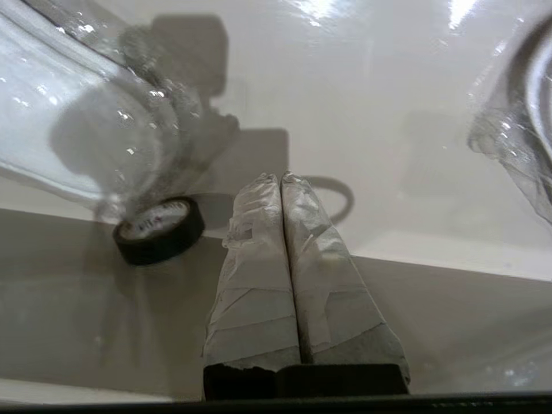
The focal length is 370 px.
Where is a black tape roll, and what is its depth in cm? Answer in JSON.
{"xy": [152, 237], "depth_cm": 23.2}
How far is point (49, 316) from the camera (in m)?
0.214
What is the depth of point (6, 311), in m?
0.213
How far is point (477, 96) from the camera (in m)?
0.225
